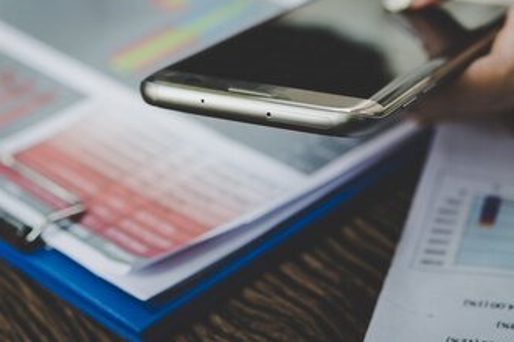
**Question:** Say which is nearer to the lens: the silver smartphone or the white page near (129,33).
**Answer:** the silver smartphone

